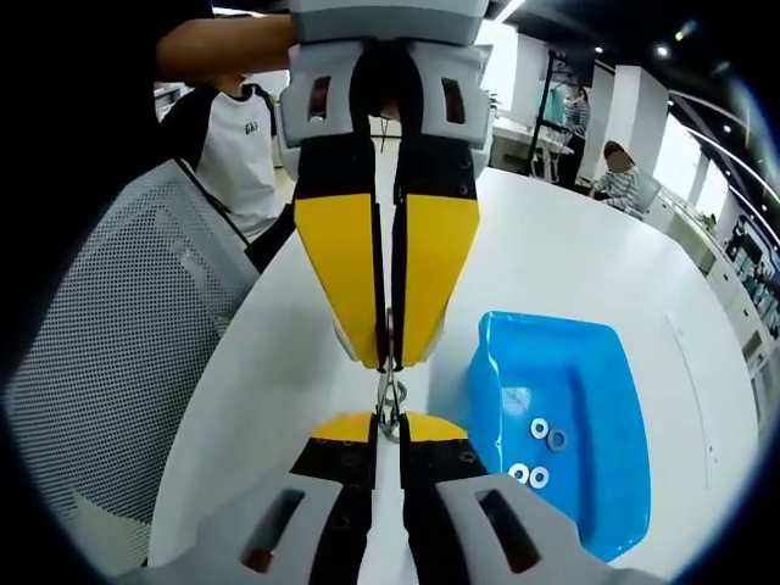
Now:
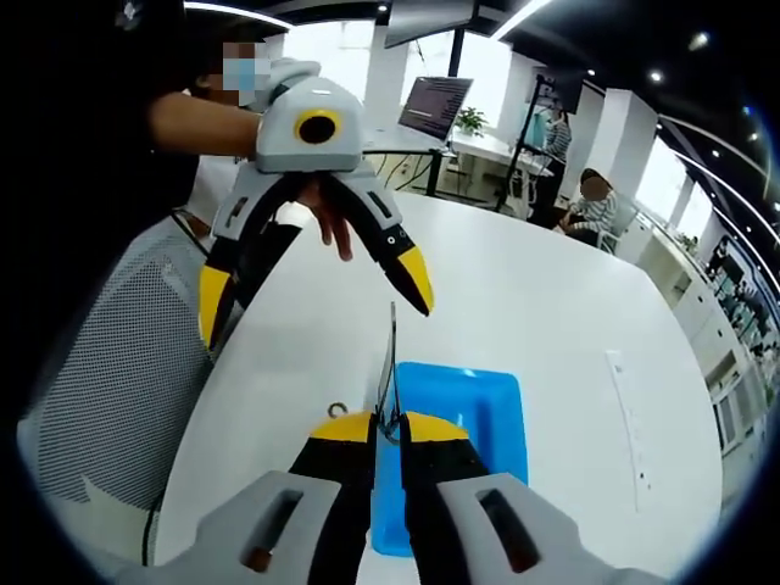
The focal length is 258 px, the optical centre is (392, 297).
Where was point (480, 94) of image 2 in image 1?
[491, 77]
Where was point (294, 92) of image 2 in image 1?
out of view
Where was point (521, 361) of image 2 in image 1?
[597, 319]
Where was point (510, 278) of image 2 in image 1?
[564, 236]
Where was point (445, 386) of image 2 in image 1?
[535, 345]
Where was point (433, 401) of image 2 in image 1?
[518, 368]
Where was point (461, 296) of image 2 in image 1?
[521, 251]
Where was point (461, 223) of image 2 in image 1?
[501, 185]
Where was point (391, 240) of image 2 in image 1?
moved
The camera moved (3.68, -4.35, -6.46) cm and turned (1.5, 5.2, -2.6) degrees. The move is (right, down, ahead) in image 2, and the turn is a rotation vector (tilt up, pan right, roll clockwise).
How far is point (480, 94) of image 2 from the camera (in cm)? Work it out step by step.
Same point in image 1: (491, 77)
Lens distortion: too large to triangulate
Depth by eye ≈ 280.2 cm
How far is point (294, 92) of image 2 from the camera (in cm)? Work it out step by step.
Same point in image 1: out of view, so can't triangulate
Depth by eye ≈ 10.9 cm
